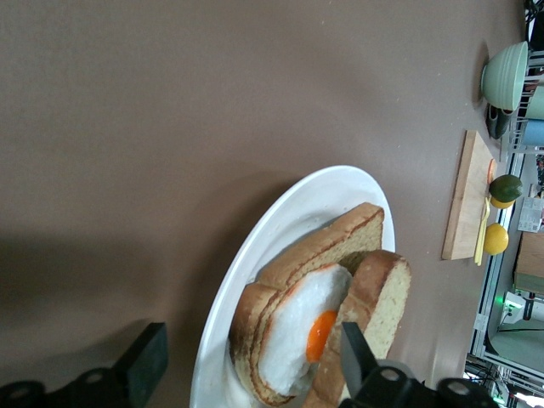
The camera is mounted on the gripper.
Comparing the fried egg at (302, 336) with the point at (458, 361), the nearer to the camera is the fried egg at (302, 336).
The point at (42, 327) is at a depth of 12.3 cm.
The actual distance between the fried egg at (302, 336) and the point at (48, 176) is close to 16.2 cm.
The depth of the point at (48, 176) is 11.7 cm.
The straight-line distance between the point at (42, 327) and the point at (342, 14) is 26.0 cm.
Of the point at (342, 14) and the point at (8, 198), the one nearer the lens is the point at (8, 198).
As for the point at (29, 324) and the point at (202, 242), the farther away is the point at (202, 242).
